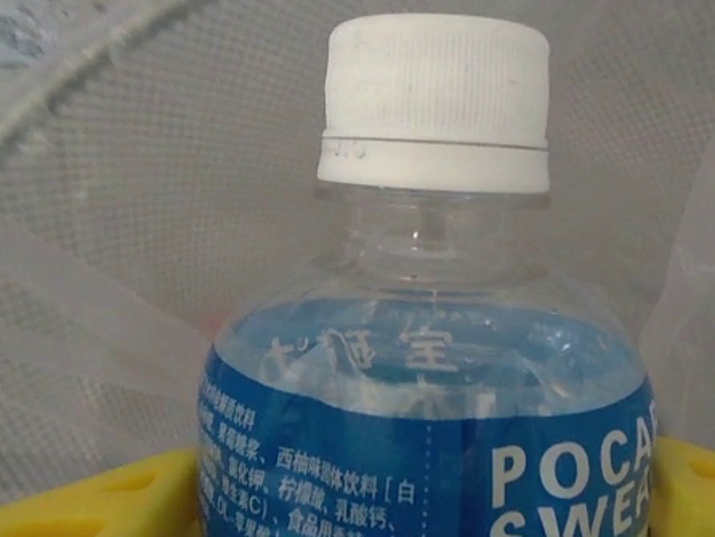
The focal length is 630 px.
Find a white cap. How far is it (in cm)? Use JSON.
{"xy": [435, 104], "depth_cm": 7.7}
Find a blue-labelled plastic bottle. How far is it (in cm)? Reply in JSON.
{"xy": [427, 494], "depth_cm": 6.1}
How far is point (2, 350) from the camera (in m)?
0.139
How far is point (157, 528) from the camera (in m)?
0.072
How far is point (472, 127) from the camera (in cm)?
7.8
